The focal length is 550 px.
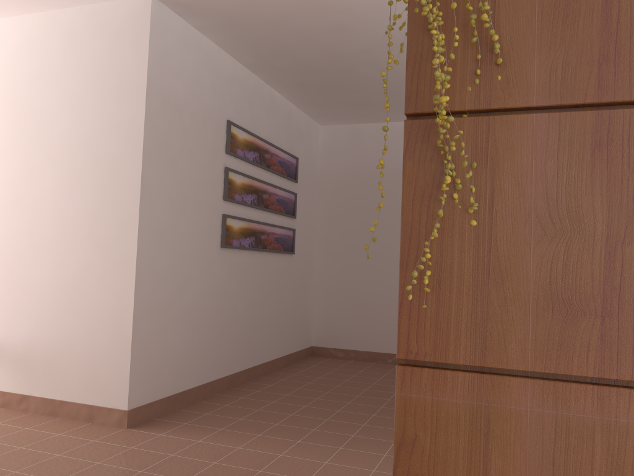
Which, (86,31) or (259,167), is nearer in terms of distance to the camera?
(86,31)

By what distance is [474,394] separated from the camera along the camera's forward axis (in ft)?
2.76

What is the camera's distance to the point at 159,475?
95.7 inches

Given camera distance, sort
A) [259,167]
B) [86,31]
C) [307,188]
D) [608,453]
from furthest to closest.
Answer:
[307,188] → [259,167] → [86,31] → [608,453]

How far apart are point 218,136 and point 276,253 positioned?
1381 mm

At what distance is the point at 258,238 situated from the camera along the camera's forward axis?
15.1ft

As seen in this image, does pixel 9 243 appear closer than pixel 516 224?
No

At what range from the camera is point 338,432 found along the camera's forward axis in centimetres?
317

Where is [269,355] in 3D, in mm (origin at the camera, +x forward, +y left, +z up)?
(4884, 421, -1044)

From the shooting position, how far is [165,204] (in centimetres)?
338

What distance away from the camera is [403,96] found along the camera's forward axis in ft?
16.1

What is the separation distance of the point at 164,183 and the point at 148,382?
3.93 feet

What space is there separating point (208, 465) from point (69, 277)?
4.81 ft

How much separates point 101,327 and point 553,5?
2979 mm

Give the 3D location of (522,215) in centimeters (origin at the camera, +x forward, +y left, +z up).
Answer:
(83, -31, 3)

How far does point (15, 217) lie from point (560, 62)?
3.49 meters

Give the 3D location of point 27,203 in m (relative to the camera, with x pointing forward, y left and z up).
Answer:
(3.44, 1.81, 0.22)

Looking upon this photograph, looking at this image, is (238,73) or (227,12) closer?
(227,12)

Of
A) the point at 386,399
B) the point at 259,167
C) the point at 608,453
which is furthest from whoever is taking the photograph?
the point at 259,167

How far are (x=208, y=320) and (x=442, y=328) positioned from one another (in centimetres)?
321

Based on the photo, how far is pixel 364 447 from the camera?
293 cm

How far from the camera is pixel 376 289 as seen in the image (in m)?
5.71

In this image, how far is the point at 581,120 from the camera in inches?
32.0
